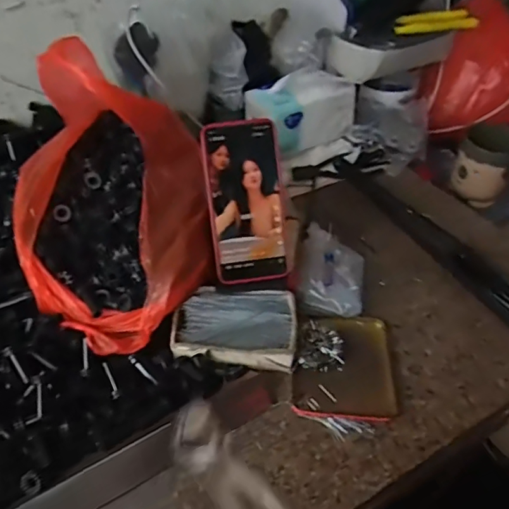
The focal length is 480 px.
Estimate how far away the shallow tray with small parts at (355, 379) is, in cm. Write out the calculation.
Edge pixels: (291, 374), (394, 374)
Actual size across the view ≈ 10.6 cm
Apparent size = 394 − 291 = 103 px
Distance = focal length × actual size / apparent size = 480 × 10.6 / 103 = 49.4 cm
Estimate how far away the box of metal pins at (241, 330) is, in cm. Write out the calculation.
Edge pixels: (172, 320), (297, 333)
Actual size across the view ≈ 13.3 cm
Apparent size = √((297 − 172)² + (333 − 320)²) = 126 px
Distance = focal length × actual size / apparent size = 480 × 13.3 / 126 = 50.7 cm
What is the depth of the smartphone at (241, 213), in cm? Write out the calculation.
Edge pixels: (236, 120), (257, 283)
Actual size across the view ≈ 16.9 cm
Apparent size = √((257 − 236)² + (283 − 120)²) = 164 px
Distance = focal length × actual size / apparent size = 480 × 16.9 / 164 = 49.5 cm
